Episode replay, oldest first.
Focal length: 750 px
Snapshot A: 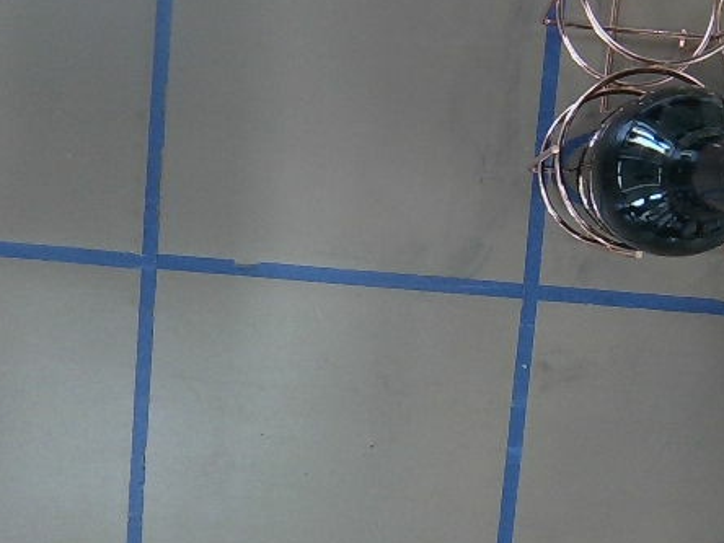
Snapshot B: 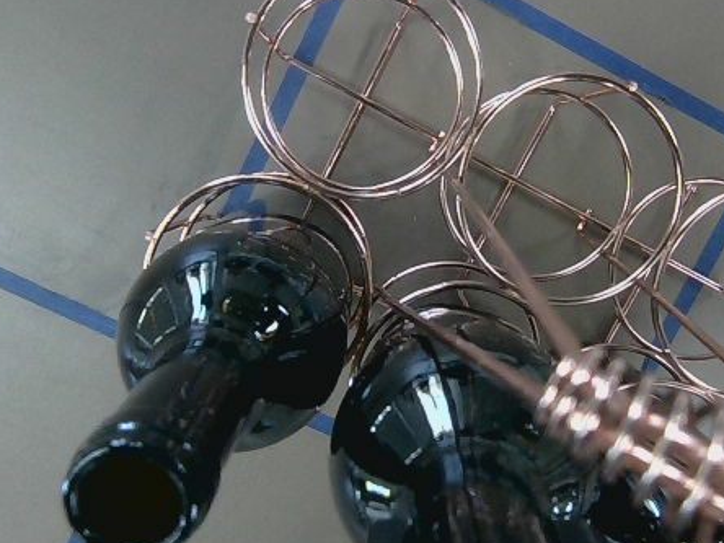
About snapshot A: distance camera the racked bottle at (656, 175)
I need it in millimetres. Seen from the camera, the racked bottle at (656, 175) lies at a depth of 288 mm.
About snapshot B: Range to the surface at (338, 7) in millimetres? The depth of the surface at (338, 7) is 377 mm.
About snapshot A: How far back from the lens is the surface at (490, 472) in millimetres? The camera is separated from the surface at (490, 472) by 484 mm.
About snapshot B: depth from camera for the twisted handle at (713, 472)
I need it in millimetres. Along the camera's viewing axis, the twisted handle at (713, 472) is 127 mm out.
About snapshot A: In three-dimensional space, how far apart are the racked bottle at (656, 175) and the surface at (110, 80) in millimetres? Going straight from the racked bottle at (656, 175) to the surface at (110, 80) covers 351 mm.
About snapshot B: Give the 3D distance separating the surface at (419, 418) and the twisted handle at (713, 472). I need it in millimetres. The surface at (419, 418) and the twisted handle at (713, 472) are 70 mm apart.
